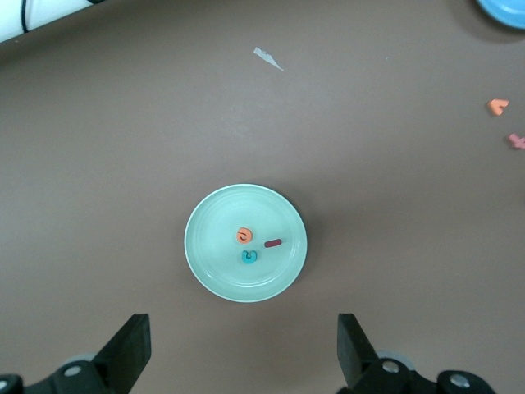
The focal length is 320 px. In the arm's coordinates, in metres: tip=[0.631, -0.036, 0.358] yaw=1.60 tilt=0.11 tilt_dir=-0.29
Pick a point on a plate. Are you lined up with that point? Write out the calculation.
Plate: pixel (256, 208)
Where the gripper would land: (265, 197)
Offset right in the picture ≈ -0.016 m
Offset up in the picture ≈ -0.020 m
Picture right, in the arm's axes = (cos(yaw), sin(yaw)) = (cos(1.60), sin(1.60)) = (-0.029, 1.000)
Picture up, in the arm's axes = (-sin(yaw), cos(yaw)) = (-1.000, -0.029)
Move = offset right · picture right + offset up · picture up = -0.016 · (-0.029, 1.000) + (-0.020) · (-1.000, -0.029) = (0.020, -0.015) m
New position = tip + move = (0.631, -0.036) + (0.020, -0.015) = (0.651, -0.051) m
Distance to move = √(0.020² + (-0.015)²) = 0.025 m
Lined up (within 0.02 m)? 0.025 ≥ 0.02, so no
